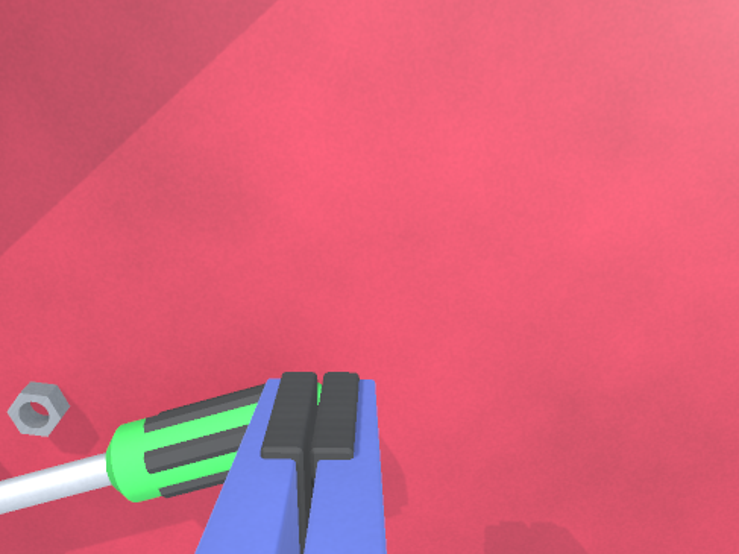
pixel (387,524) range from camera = 16.8 centimetres
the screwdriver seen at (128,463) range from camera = 14.4 centimetres
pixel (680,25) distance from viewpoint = 12.9 centimetres
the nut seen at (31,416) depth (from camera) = 15.6 centimetres
